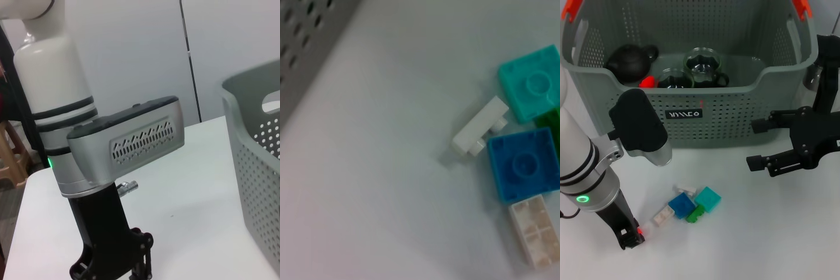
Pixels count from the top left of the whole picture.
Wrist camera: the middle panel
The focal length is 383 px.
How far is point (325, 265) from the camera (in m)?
0.180
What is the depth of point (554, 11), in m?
0.215
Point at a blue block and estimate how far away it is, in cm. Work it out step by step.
Location: (524, 165)
Edge pixels: (493, 173), (557, 155)
Span in pixels = √((557 − 493)² + (173 − 155)²) = 66 px
Actual span ≈ 3.2 cm
Depth = focal length × actual span / span in pixels = 383 × 3.2 / 66 = 18.6 cm
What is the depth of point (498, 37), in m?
0.210
